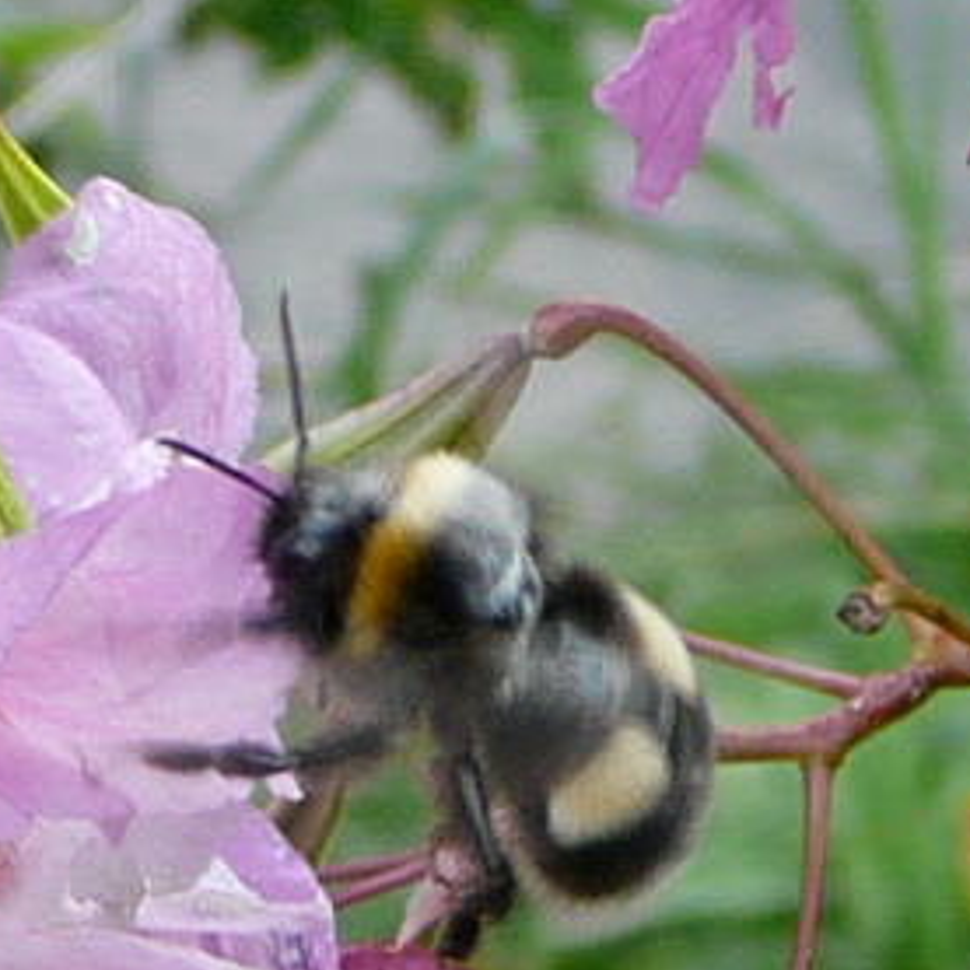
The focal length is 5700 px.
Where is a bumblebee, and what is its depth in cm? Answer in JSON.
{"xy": [481, 677], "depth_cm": 18.9}
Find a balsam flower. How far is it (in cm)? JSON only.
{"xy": [8, 961], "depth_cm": 17.3}
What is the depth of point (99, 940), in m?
0.17
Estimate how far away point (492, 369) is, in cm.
19.7
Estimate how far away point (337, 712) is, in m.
0.19
